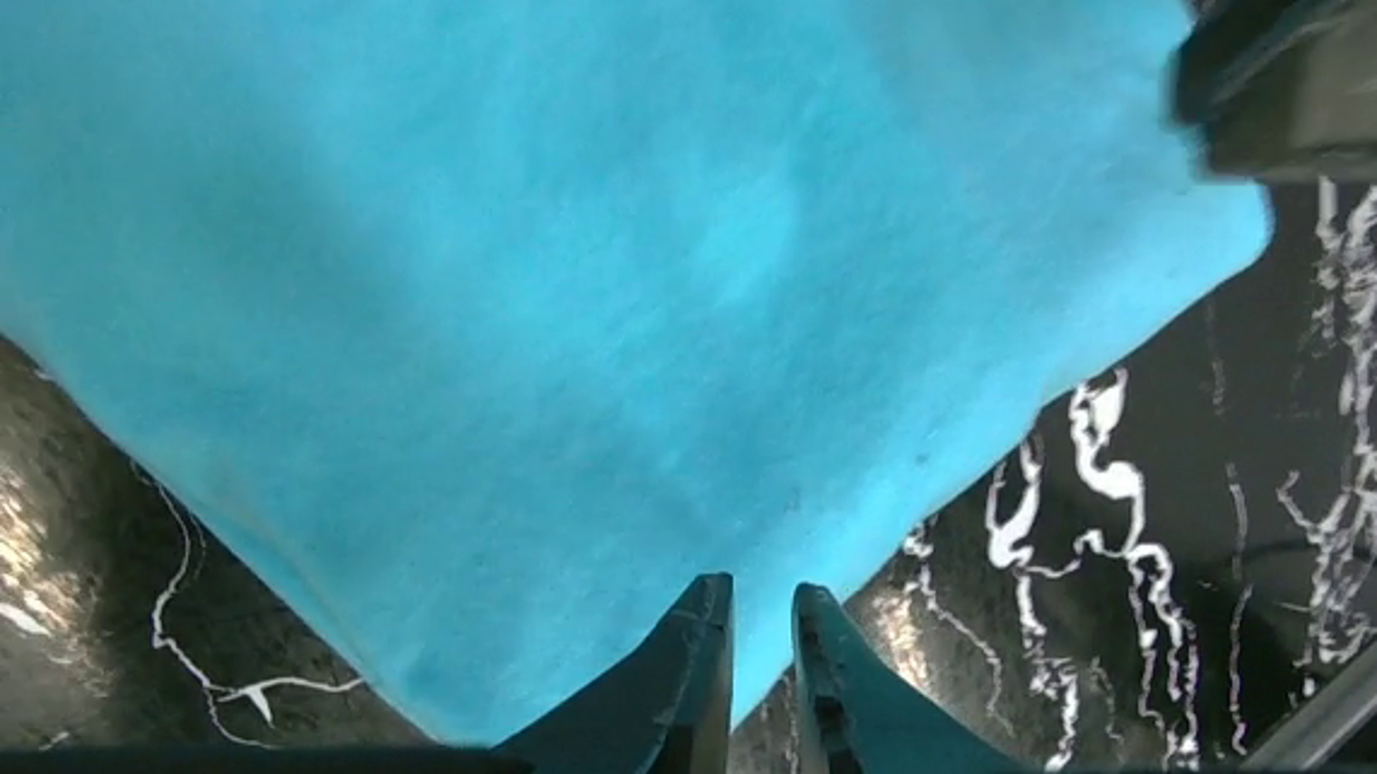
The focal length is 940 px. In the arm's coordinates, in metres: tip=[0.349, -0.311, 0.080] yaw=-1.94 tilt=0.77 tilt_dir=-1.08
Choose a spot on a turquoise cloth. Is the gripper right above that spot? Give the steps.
Turquoise cloth: at (538, 259)
Going straight down, the gripper lands at: (660, 533)
Gap right in the picture: about -0.020 m
Gap up in the picture: about 0.052 m
Picture right, in the arm's axes = (cos(yaw), sin(yaw)) = (cos(-1.94), sin(-1.94)) = (-0.361, -0.933)
Picture up, in the arm's axes = (-sin(yaw), cos(yaw)) = (0.933, -0.361)
Move = gap right * picture right + gap up * picture up = -0.020 * (-0.361, -0.933) + 0.052 * (0.933, -0.361) = (0.056, 0.000) m
Target = tip + move = (0.349, -0.311) + (0.056, 0.000) = (0.405, -0.311) m
Length of the move = sqrt(0.056^2 + 0.000^2) = 0.056 m
Lined up (within 0.02 m)? 0.056 >= 0.02, so no
